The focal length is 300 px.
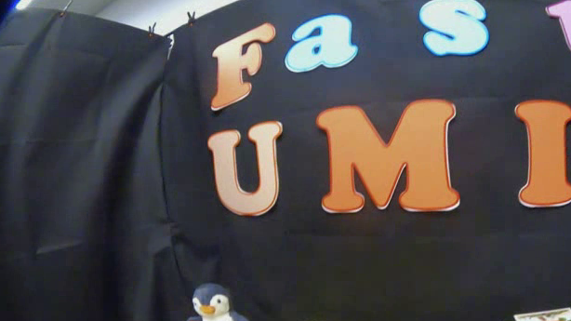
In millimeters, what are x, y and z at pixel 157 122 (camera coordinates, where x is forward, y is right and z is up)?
(1210, -550, 199)

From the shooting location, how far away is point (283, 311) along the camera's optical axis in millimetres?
840

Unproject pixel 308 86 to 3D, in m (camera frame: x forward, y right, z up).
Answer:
(0.863, 0.054, 0.246)

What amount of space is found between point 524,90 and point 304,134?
0.593 m

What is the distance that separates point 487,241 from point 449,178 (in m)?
0.197

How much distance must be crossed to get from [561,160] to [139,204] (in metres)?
1.349

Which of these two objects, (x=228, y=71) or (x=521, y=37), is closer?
(x=521, y=37)

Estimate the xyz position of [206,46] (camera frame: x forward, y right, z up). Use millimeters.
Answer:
(1148, -352, 534)

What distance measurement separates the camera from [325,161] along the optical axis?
2.644 feet

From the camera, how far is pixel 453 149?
2.075 ft

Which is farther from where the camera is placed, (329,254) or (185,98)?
(185,98)

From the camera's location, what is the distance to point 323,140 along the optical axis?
816 mm

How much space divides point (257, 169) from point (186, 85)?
561 millimetres

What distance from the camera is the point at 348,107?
30.89 inches

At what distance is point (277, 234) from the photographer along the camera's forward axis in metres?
0.868

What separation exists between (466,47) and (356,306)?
847mm

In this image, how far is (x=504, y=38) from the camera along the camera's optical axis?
58.9 cm

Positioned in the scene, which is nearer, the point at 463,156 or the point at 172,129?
the point at 463,156

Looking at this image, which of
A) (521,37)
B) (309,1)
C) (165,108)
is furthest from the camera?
(165,108)

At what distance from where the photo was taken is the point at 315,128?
832 mm

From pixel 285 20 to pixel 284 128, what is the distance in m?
0.448

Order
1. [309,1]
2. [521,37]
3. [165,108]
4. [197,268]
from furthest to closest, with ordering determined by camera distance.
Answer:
[165,108] > [197,268] > [309,1] > [521,37]

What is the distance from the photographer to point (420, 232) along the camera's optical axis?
2.133ft
